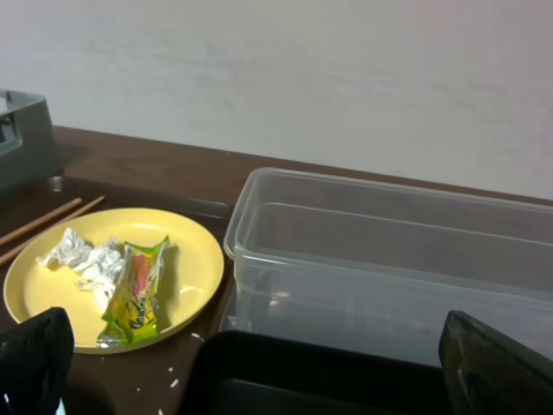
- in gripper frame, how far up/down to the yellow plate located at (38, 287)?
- down by 12.8 centimeters
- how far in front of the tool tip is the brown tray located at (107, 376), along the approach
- around 11.5 centimeters
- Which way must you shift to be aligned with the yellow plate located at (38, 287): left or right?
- left
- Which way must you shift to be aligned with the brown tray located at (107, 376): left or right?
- left
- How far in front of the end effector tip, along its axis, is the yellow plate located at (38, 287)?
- around 19.2 centimeters
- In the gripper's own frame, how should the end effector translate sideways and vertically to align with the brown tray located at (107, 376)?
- left by 10.1 centimeters, down by 14.6 centimeters
